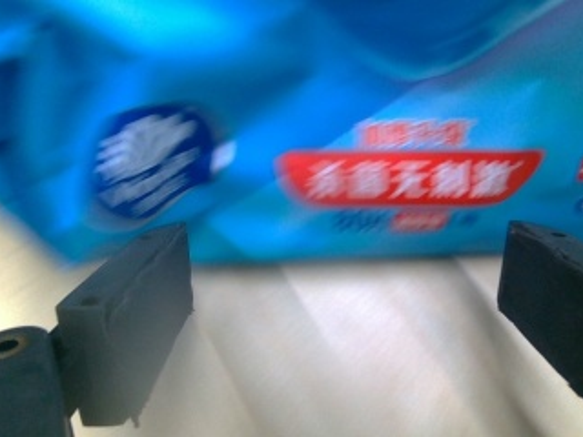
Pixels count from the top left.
Depth-wise, which is further back, the spot at (x=157, y=30) or the spot at (x=379, y=403)? Answer: The spot at (x=379, y=403)
Depth-wise, which is further back, the spot at (x=228, y=299) or the pack at (x=398, y=119)? Answer: The spot at (x=228, y=299)
Guess how far the spot at (x=332, y=64) is from the lens. Answer: ~0.085 m
How much distance separates the camera from the spot at (x=70, y=66)? Answer: ~0.077 m
What is the distance between the camera and the spot at (x=578, y=190)? Answer: ~0.093 m
